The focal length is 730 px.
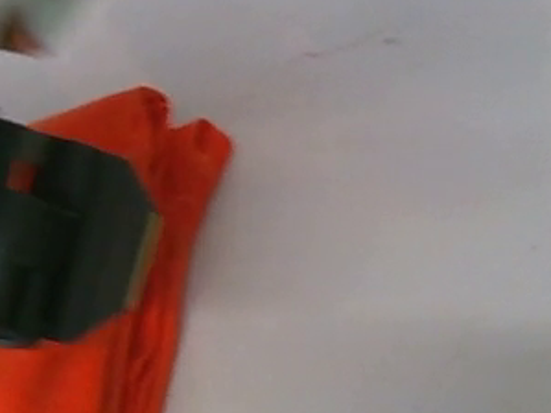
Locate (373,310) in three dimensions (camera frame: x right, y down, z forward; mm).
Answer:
(38, 41, 281)

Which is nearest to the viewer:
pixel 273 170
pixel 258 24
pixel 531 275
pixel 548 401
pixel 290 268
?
pixel 548 401

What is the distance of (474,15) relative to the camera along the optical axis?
0.359 m

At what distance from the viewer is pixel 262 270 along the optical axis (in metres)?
0.310

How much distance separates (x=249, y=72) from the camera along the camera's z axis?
15.36 inches

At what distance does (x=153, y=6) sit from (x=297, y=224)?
211mm

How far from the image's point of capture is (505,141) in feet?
1.014

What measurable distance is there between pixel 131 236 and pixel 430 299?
0.115 m

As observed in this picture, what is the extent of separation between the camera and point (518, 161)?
301 millimetres

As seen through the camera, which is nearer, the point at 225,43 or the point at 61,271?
the point at 61,271

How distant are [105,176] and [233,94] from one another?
0.555ft

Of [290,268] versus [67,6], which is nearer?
[67,6]

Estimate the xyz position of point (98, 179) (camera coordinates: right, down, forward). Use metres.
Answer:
(-0.055, -0.008, 0.223)

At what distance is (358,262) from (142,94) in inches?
5.03

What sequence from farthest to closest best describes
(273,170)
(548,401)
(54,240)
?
(273,170), (548,401), (54,240)

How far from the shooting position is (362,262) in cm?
29.6

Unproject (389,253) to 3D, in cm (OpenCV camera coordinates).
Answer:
(4.6, 1.9, 29.5)

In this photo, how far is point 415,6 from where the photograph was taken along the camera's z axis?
37.8cm

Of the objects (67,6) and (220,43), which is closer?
(67,6)

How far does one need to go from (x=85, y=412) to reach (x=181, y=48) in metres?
0.239

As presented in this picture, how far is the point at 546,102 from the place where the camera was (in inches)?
12.39

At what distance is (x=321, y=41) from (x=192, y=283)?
149 millimetres

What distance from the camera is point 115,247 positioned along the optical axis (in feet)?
0.774
